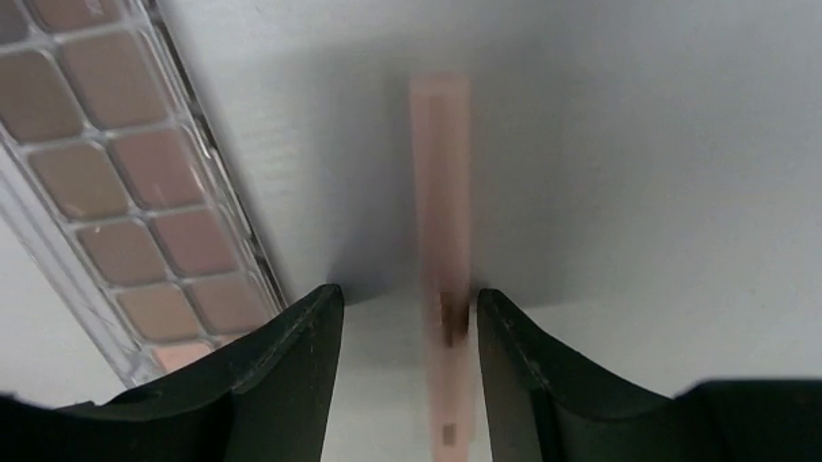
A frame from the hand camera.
Starting from the centre of the picture, which direction leads away from the pink eyeshadow palette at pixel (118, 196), left or right?
right
With pixel columns counted from the left edge, is the centre column minus the pink eyeshadow palette's column positive or negative?
positive
